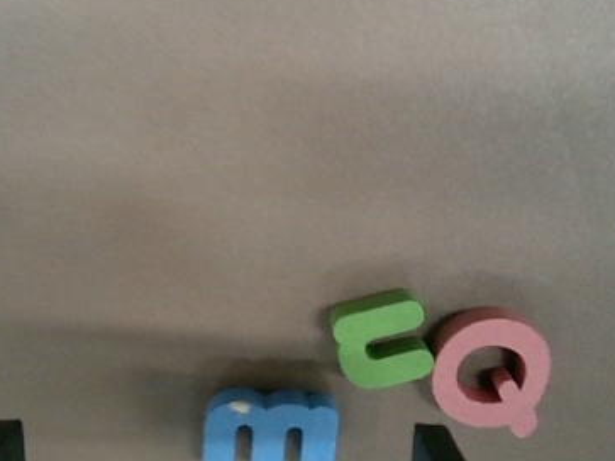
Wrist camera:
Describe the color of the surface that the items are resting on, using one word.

Brown

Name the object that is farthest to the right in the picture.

A pink letter Q

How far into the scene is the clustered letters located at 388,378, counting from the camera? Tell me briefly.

Depth: 7.0 inches.

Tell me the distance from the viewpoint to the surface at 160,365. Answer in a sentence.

It's about 7.1 inches away.

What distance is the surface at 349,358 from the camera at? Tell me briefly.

Roughly 6.9 inches from the viewpoint.

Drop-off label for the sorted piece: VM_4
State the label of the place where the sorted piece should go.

VM_4

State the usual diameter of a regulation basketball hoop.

18 inches (about 46 cm)

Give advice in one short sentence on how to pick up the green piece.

Grip it gently by its outer edges without bumping the piece beside it.

